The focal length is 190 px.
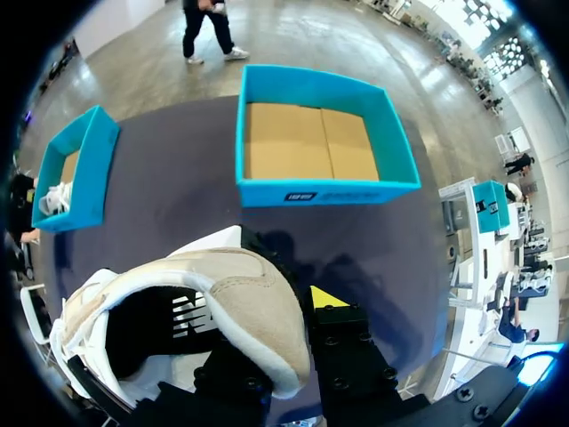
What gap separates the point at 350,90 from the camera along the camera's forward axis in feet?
1.305

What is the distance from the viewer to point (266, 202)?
36.5cm

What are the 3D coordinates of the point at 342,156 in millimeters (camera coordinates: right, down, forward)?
(120, -164, 462)

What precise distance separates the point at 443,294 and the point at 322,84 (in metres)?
0.785

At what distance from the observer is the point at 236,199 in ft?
1.271

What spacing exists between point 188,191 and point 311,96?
15.44 inches

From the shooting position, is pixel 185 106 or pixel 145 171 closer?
pixel 145 171

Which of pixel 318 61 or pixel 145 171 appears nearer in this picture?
pixel 145 171

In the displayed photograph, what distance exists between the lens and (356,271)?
0.424m

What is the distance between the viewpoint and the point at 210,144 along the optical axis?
1.288 ft

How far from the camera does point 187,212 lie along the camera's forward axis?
1.171 feet

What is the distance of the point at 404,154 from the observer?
37.3 centimetres

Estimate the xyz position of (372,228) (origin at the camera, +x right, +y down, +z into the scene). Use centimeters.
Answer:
(19.5, 2.4, 45.3)

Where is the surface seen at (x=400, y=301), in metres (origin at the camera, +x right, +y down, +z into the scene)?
(0.297, 0.237, 0.442)

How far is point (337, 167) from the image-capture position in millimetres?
451

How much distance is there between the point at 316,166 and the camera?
0.438 metres

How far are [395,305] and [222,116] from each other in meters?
0.696

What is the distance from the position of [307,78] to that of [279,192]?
0.302 metres

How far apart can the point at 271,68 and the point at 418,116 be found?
2572 millimetres

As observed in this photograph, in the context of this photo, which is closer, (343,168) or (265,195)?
(265,195)

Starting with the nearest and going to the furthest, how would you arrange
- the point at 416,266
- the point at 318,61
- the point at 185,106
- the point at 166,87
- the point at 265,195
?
1. the point at 265,195
2. the point at 185,106
3. the point at 416,266
4. the point at 166,87
5. the point at 318,61

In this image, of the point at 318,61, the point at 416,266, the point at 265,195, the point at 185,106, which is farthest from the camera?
the point at 318,61

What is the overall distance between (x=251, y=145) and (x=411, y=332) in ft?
2.346
